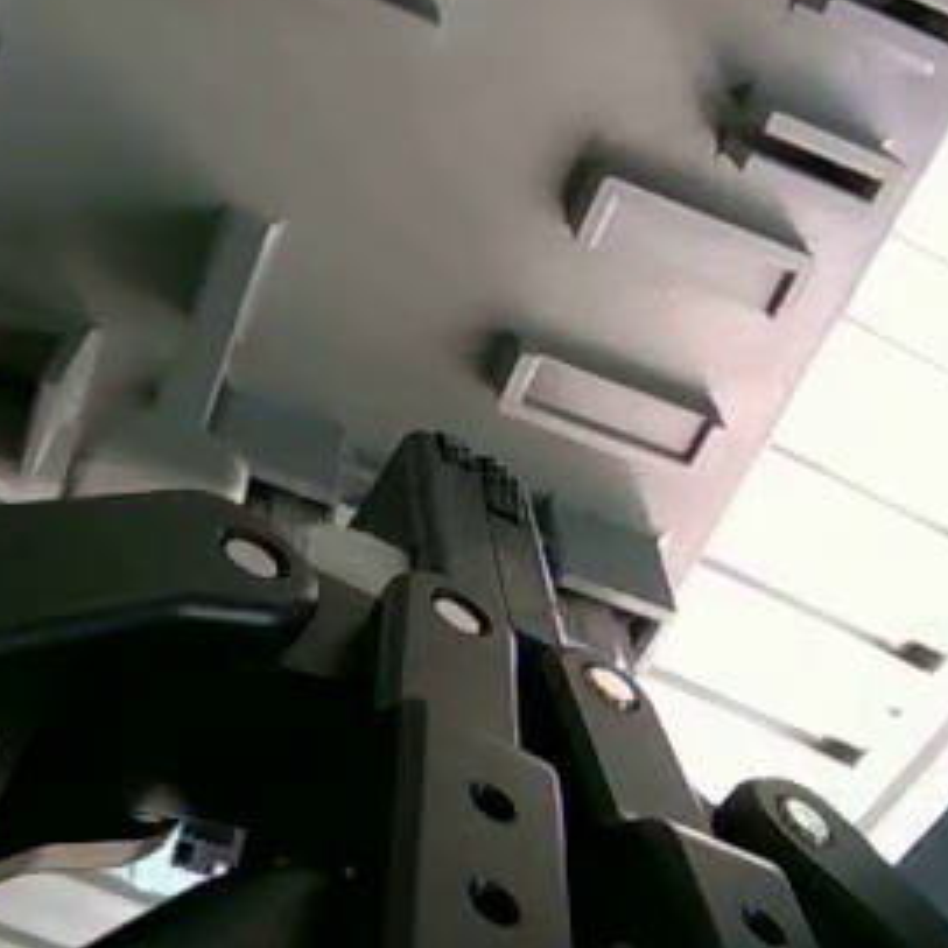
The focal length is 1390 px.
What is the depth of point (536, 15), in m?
0.316
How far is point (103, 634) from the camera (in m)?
0.101
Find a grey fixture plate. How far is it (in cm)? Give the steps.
Position in the image: (529, 54)
Opposite edges: (2, 11), (886, 228)
Apparent span = sqrt((886 - 2)^2 + (228 - 11)^2) = 910 px
Actual span ≈ 21.8 cm
Distance = focal length * actual span / apparent span = 1390 * 21.8 / 910 = 33.3 cm
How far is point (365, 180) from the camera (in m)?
0.337
